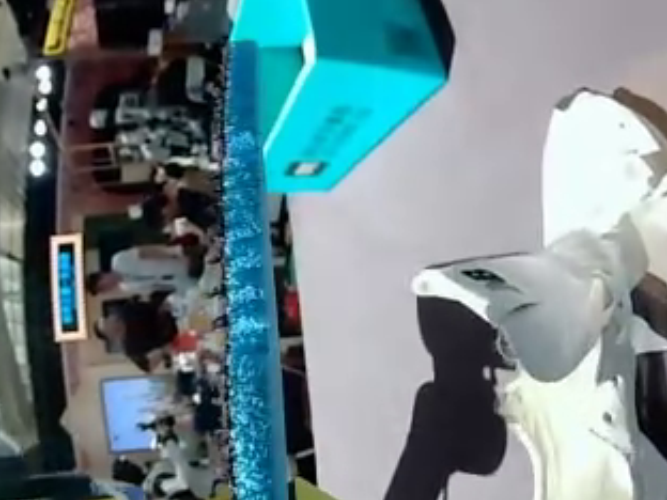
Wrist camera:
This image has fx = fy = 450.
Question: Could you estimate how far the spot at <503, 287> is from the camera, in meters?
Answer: Looks like 0.163 m.

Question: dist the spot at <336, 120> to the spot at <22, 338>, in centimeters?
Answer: Looks like 642.6 cm.

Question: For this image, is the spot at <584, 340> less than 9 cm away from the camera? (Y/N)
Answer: N

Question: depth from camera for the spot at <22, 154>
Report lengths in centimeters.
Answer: The camera is 497.4 cm from the spot at <22, 154>.

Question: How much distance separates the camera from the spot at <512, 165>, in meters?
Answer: About 0.357 m.

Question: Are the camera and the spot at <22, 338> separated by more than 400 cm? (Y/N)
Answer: Y

